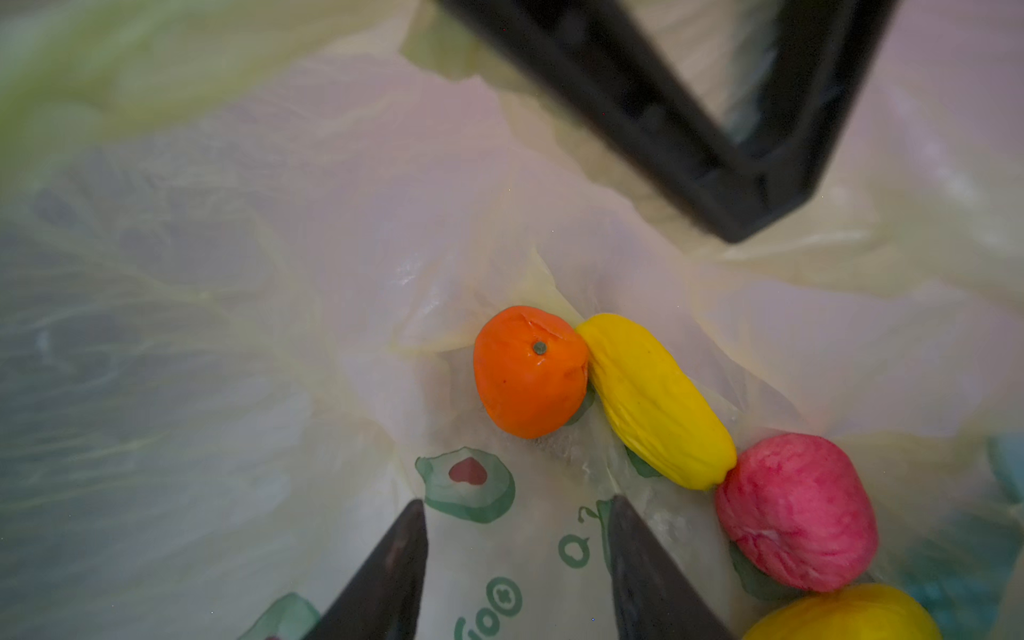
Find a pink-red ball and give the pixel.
<795, 512>

